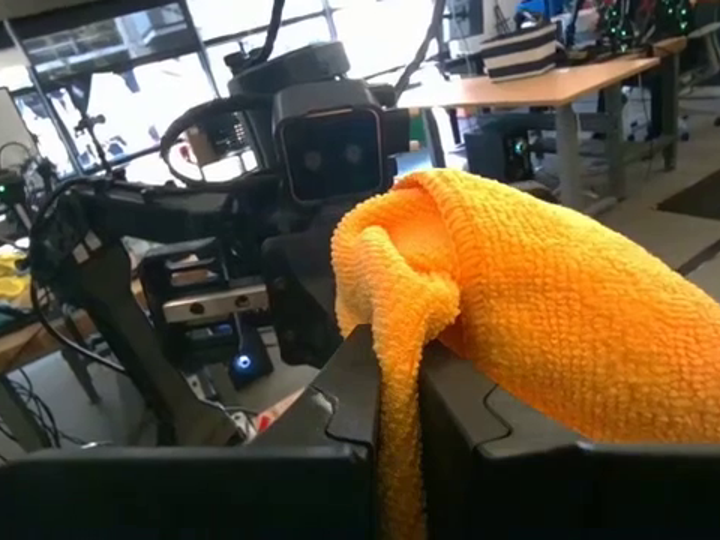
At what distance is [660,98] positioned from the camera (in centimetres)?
329.5

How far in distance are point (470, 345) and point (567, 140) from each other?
302.0cm

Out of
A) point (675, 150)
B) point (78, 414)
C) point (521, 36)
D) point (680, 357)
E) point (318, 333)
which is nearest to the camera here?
point (680, 357)

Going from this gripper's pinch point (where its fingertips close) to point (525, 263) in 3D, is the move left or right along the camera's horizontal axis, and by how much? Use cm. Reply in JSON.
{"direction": "right", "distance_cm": 2.6}

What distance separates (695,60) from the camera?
3445 millimetres

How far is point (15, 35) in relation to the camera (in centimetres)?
421.5

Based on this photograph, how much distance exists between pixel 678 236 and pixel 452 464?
307.0cm

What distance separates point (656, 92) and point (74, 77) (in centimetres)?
477.5

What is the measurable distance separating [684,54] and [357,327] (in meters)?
4.215

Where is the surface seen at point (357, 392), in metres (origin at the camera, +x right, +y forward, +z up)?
(0.000, 0.073, -0.018)

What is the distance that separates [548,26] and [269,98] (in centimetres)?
334.7

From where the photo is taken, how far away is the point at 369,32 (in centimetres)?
450.1

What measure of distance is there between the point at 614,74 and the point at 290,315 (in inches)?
112.50

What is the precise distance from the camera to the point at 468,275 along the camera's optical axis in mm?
103

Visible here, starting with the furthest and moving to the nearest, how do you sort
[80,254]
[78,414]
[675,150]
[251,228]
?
[675,150] → [78,414] → [80,254] → [251,228]

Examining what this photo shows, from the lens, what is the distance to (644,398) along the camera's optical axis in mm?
96

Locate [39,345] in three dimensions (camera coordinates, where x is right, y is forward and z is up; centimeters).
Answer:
(-93.6, 140.2, -22.2)

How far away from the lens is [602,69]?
8.773 feet

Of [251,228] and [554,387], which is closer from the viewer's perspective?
[554,387]

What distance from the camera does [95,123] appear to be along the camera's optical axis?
13.915ft

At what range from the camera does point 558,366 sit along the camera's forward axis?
10.0cm

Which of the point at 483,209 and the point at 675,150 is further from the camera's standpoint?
the point at 675,150

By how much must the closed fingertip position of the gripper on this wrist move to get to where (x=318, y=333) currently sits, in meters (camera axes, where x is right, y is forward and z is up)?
(-0.025, 0.086, -0.008)

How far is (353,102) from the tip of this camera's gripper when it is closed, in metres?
0.129

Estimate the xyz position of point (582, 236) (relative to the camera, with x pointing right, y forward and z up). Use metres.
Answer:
(0.049, 0.109, 0.008)

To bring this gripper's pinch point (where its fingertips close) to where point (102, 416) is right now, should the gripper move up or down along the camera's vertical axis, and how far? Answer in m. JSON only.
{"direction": "down", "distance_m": 0.677}

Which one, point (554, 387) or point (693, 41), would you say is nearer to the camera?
point (554, 387)
